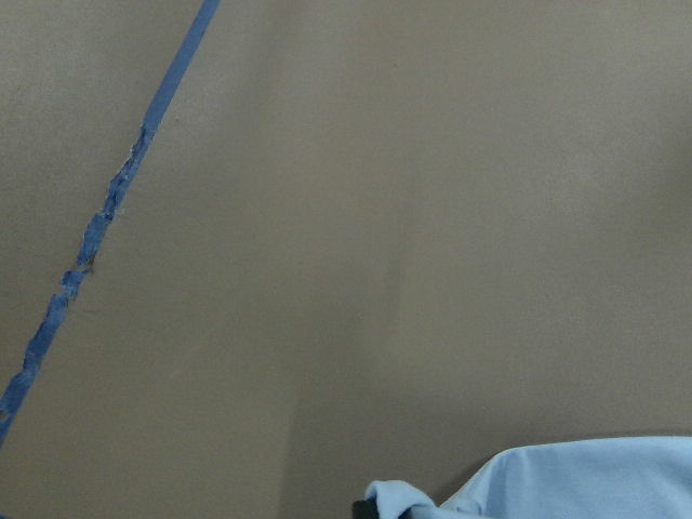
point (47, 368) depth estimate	23.5cm
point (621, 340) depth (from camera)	25.1cm
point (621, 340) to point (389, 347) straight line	11.7cm
